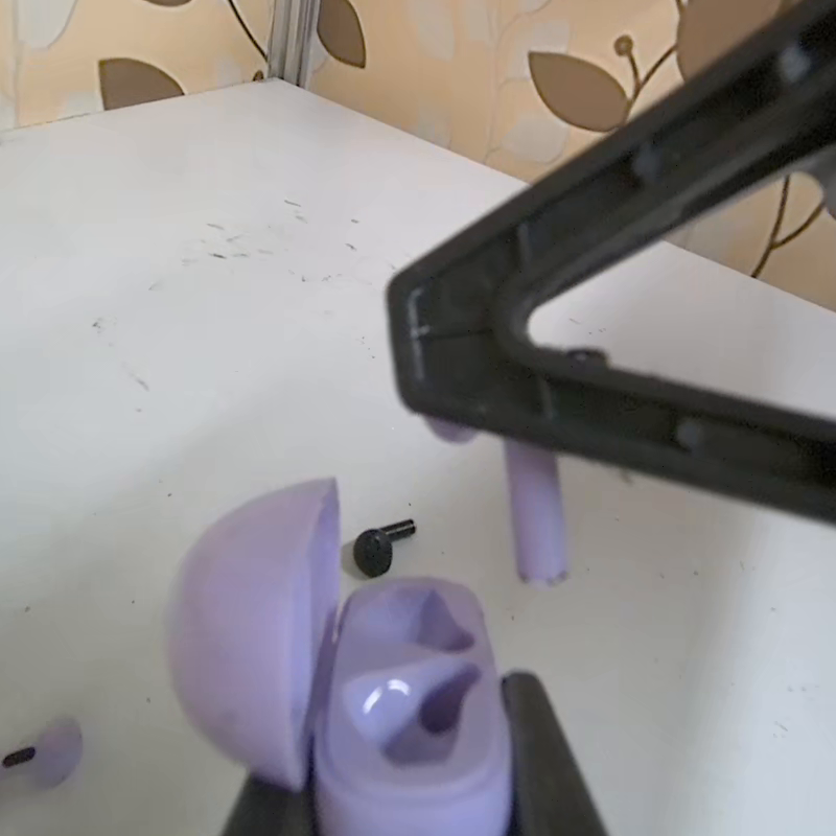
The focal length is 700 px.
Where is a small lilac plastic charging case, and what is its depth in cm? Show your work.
Pixel: (366, 692)
Edge pixels: (252, 771), (484, 625)
Size in pixels = √((484 - 252)² + (771 - 625)²) = 274 px
Actual size ≈ 2.9 cm
Distance = focal length × actual size / size in pixels = 700 × 2.9 / 274 = 7.4 cm
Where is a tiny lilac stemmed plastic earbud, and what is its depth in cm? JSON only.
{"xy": [45, 762], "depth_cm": 19.6}
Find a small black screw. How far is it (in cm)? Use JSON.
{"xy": [372, 543], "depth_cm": 27.2}
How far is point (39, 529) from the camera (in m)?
0.256
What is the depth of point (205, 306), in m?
0.391
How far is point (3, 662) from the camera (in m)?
0.215
